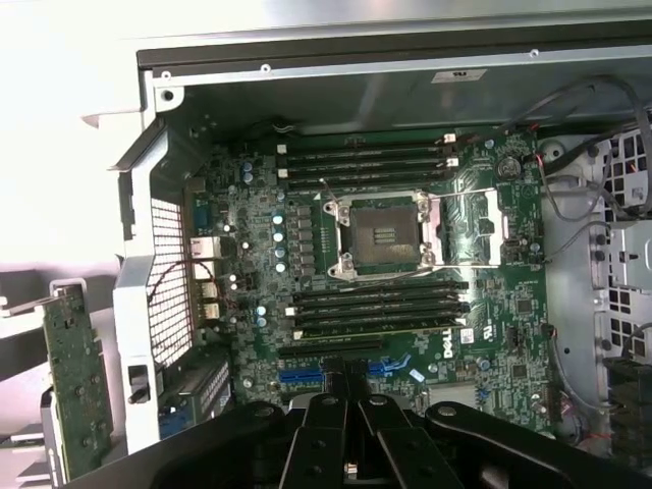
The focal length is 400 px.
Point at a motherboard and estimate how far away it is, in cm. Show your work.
Location: (385, 249)
Edges: (197, 293), (544, 278)
Apparent span = sqrt((544 - 197)**2 + (293 - 278)**2) = 347 px
True span ~ 30.6 cm
Depth = focal length * true span / apparent span = 400 * 30.6 / 347 = 35.3 cm
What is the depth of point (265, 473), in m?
0.096
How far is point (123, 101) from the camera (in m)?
0.200
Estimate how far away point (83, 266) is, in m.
0.367
